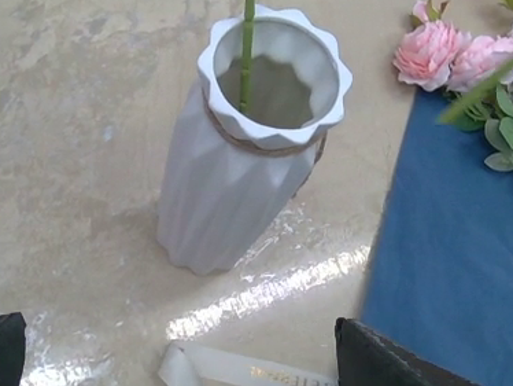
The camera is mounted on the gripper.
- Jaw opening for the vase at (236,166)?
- I'd put it at 7.4 centimeters.
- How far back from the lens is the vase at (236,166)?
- About 26.3 centimeters from the camera.
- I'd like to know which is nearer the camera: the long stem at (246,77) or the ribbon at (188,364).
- The long stem is in front.
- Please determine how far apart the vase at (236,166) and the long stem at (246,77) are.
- Estimated: 4.7 centimeters.
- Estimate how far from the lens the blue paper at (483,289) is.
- Somewhere near 48.6 centimeters.
